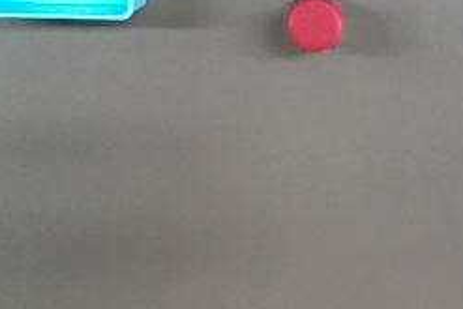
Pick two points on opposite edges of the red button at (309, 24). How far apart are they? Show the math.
Actual size ≈ 3.8 cm
Edge pixels: (287, 24), (342, 24)
Size in pixels = 342 - 287 = 55 px
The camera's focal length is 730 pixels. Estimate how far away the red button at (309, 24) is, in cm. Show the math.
Distance = focal length × actual size / size in pixels = 730 × 3.8 / 55 = 50.4 cm
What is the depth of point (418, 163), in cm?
59.7
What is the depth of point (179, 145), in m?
0.59
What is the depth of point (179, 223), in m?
0.61
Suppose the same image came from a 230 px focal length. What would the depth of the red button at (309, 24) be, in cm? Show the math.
Distance = focal length × actual size / size in pixels = 230 × 3.8 / 55 = 15.9 cm
